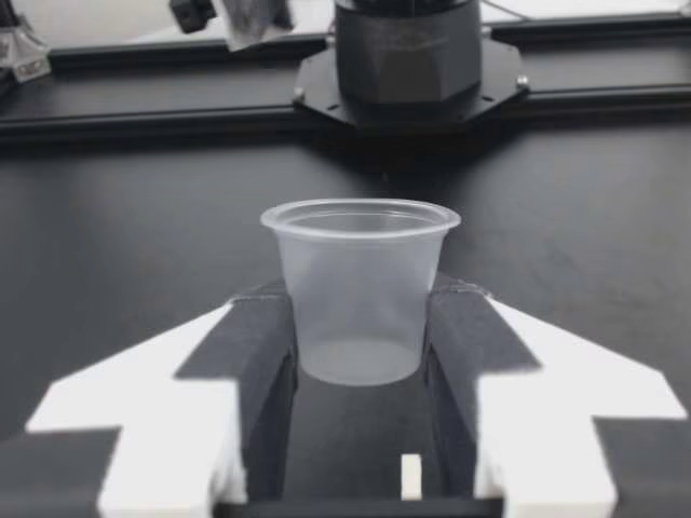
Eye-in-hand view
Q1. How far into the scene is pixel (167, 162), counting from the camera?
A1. 55.0 cm

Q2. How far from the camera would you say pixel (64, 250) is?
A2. 46.6 cm

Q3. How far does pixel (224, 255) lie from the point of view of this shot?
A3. 44.5 cm

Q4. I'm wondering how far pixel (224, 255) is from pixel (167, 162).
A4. 14.5 cm

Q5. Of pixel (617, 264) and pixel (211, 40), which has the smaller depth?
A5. pixel (617, 264)

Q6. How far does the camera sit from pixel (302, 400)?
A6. 34.5 cm

